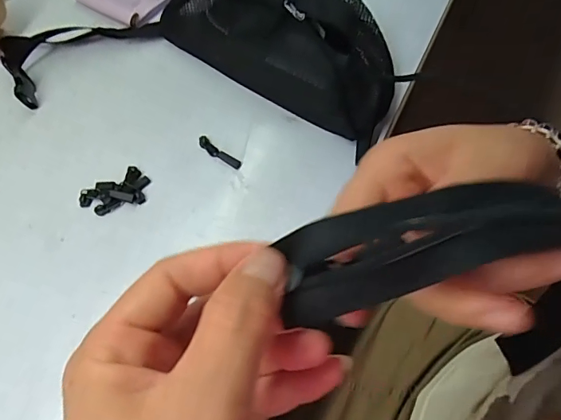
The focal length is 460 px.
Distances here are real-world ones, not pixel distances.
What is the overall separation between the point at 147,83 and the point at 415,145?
0.39 meters

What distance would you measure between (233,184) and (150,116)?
0.12 metres

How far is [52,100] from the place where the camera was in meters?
0.50

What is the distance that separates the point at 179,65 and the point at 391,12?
3.758 feet

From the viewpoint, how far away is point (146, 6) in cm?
56.3

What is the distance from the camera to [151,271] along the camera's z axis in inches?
6.58

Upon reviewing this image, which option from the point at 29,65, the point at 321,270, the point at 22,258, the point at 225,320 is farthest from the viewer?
the point at 29,65

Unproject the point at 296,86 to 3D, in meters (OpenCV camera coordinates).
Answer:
(0.015, -0.123, 0.458)

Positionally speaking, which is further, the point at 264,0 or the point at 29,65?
the point at 29,65

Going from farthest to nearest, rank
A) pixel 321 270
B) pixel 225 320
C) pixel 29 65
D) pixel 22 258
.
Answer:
pixel 29 65
pixel 22 258
pixel 321 270
pixel 225 320

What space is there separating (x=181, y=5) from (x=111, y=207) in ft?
0.78

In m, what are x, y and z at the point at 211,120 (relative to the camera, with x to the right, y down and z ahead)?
(-0.073, -0.095, 0.484)

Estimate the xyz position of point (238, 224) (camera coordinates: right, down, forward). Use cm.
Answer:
(-4.1, 1.4, 44.2)

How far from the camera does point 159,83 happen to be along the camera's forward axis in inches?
19.96

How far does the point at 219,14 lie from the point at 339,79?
0.17 meters

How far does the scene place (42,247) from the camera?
422 millimetres

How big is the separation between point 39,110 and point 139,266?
0.23m

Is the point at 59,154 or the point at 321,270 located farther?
the point at 59,154

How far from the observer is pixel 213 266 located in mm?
165

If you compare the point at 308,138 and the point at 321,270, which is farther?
the point at 308,138

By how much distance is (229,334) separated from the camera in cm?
13.0

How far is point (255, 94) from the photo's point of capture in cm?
50.2

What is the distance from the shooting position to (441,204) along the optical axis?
0.551ft
